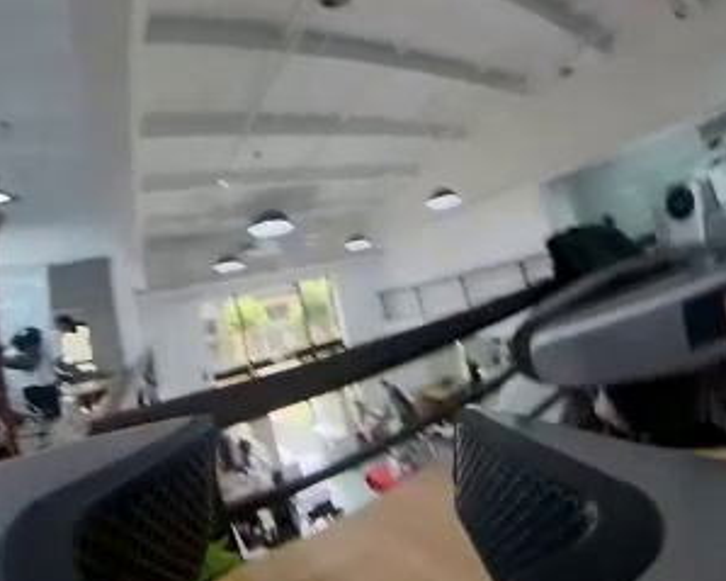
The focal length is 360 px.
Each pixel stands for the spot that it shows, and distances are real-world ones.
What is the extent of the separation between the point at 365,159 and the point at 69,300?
17.687ft

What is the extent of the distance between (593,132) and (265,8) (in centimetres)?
498.3

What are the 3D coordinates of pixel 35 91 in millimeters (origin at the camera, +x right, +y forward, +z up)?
(-3150, 2438, 1824)

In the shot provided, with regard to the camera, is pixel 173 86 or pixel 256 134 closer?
pixel 173 86

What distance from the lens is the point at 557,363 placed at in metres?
0.138

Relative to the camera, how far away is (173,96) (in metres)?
3.430

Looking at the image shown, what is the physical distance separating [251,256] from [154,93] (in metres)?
3.876

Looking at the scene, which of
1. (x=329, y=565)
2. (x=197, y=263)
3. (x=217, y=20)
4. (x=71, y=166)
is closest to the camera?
(x=329, y=565)

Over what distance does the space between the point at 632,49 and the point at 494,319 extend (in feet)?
18.950

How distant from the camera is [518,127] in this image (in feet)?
18.674

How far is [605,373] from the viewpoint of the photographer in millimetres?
124

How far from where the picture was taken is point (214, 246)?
6.833 m

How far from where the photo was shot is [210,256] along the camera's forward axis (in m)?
6.758

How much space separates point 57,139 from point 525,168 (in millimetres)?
6868

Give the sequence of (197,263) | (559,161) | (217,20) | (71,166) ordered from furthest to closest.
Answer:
(197,263) → (559,161) → (71,166) → (217,20)

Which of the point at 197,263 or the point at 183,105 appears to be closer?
the point at 183,105

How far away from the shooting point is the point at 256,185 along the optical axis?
5.892m

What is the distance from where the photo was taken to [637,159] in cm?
466.6

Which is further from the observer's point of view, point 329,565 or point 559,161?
point 559,161

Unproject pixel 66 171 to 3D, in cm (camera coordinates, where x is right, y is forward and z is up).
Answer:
(-402.6, 394.7, 152.0)

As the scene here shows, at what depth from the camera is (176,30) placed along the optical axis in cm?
250.9

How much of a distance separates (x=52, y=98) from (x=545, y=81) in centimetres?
688.4

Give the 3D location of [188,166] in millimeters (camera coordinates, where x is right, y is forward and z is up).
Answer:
(-2633, 4957, 1827)
